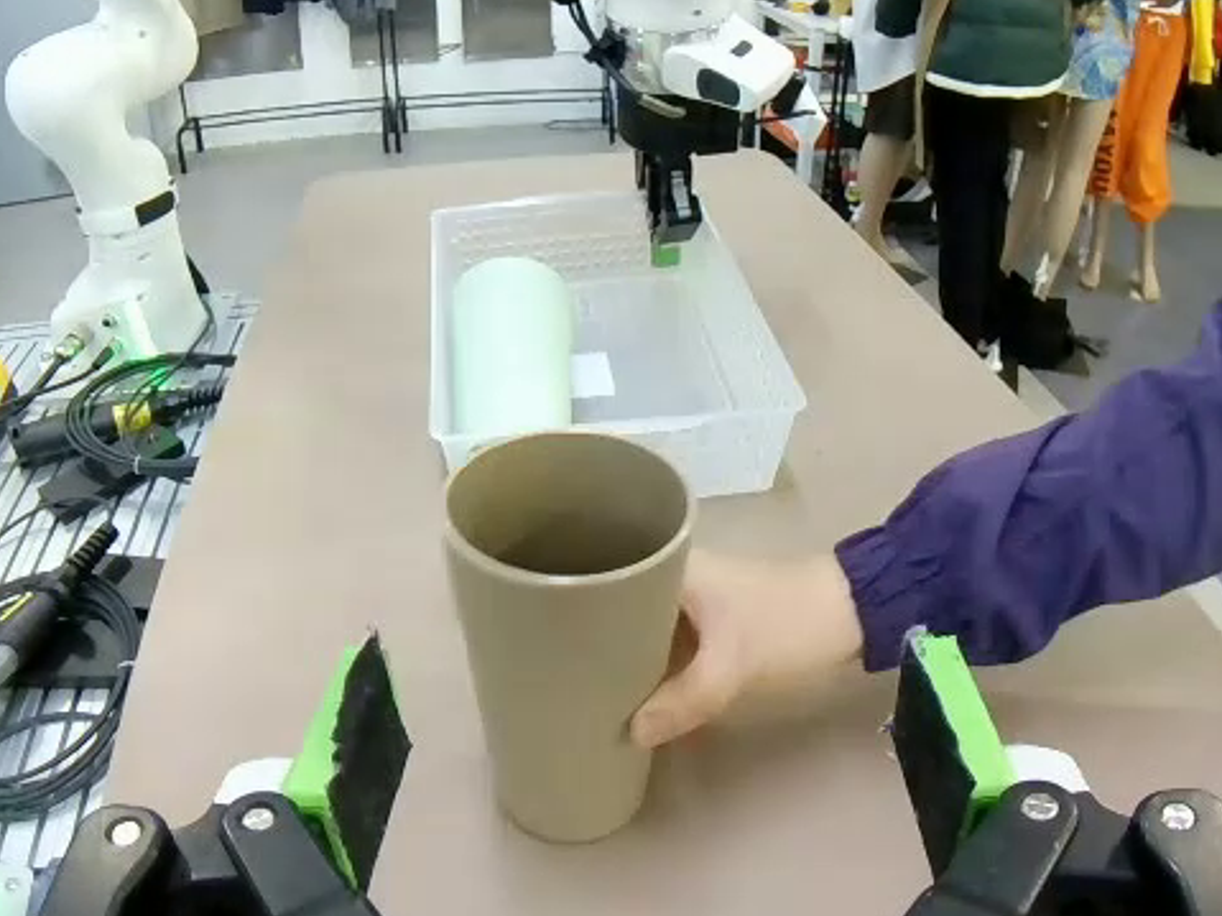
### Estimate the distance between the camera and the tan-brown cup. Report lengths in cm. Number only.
29.5

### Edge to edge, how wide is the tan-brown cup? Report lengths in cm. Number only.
7.5

